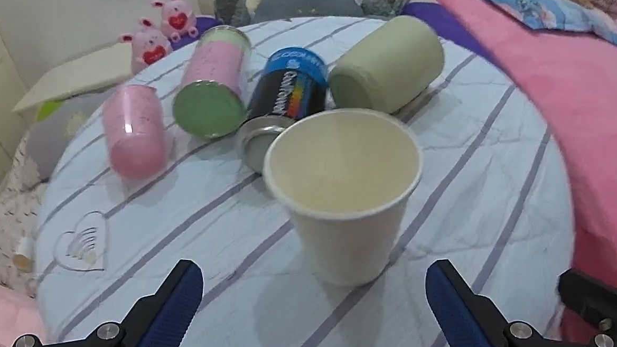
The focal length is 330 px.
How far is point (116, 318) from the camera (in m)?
0.180
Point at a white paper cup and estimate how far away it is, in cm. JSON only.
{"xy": [344, 172], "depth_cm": 17.6}
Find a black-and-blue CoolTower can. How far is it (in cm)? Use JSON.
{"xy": [291, 91], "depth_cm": 23.8}
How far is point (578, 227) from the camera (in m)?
0.423
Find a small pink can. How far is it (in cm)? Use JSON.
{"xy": [132, 113], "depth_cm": 25.0}
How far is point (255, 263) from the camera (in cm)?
20.7
